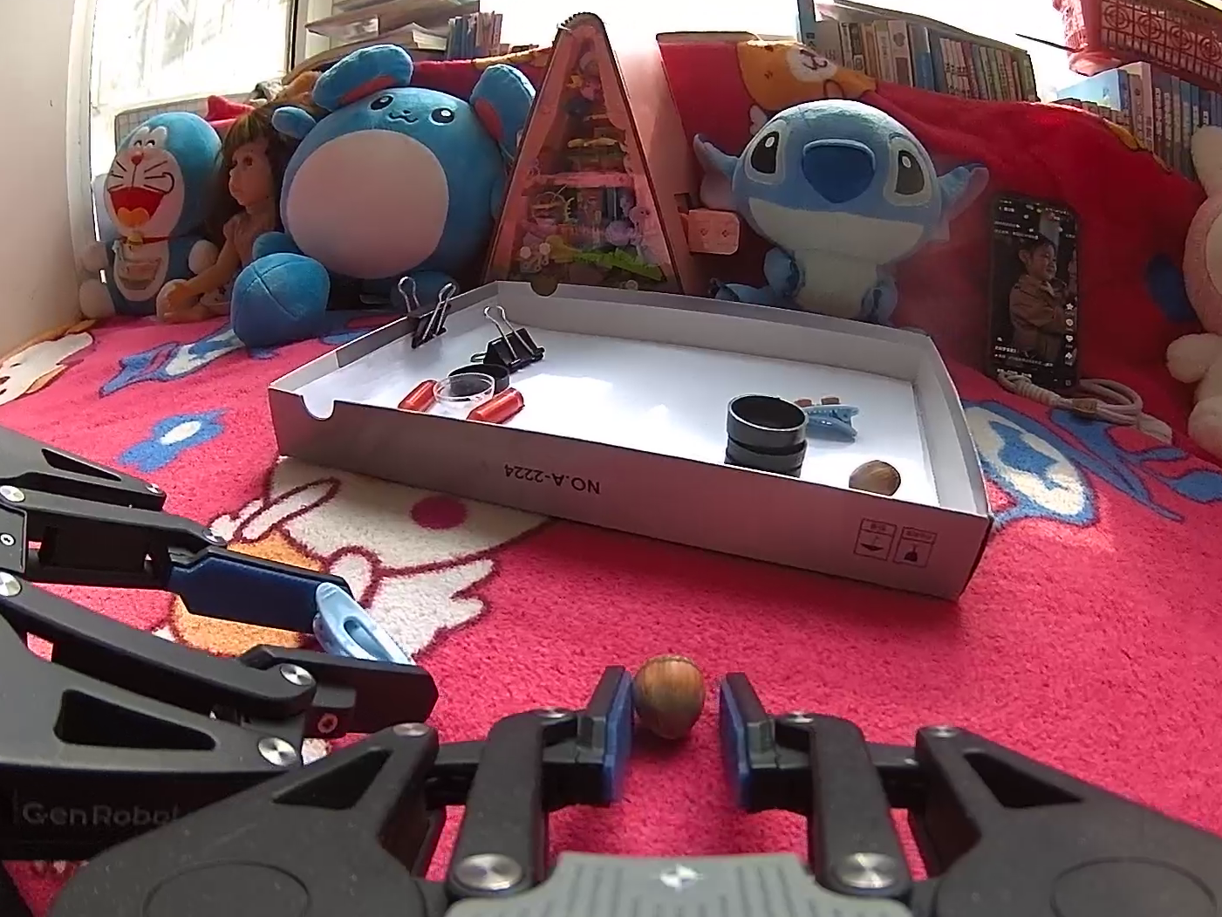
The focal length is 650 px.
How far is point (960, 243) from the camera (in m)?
0.452
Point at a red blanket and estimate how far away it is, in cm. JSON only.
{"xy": [1082, 715], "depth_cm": 16.5}
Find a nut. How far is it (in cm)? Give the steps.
Position in the image: (668, 695)
Edges: (669, 654), (669, 741)
Span in the image = 741 - 654 = 87 px
Actual span: about 2.1 cm
Depth = focal length * actual span / span in the image = 650 * 2.1 / 87 = 15.7 cm
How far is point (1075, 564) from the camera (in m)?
0.234
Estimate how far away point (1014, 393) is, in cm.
42.1
